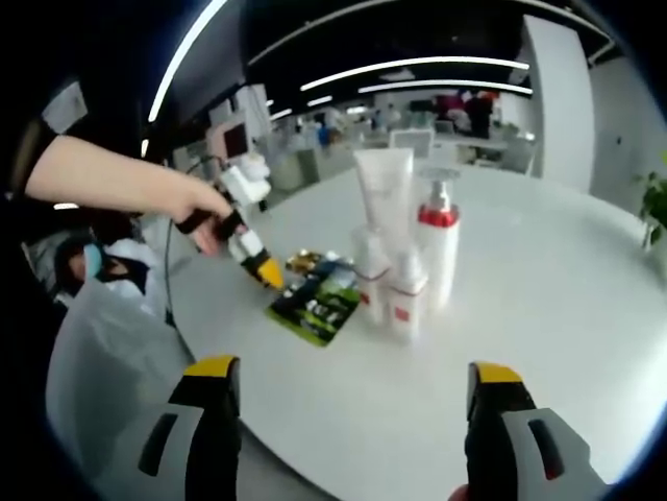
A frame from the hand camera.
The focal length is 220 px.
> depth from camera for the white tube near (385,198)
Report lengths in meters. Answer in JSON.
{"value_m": 0.215}
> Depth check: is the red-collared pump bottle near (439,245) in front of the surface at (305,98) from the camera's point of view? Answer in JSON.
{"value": true}
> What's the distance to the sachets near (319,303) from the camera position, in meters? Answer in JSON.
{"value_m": 0.296}
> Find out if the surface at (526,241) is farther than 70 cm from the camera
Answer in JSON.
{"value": false}
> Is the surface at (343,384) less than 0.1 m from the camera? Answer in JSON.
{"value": false}
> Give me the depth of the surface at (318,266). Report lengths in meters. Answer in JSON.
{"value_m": 0.368}
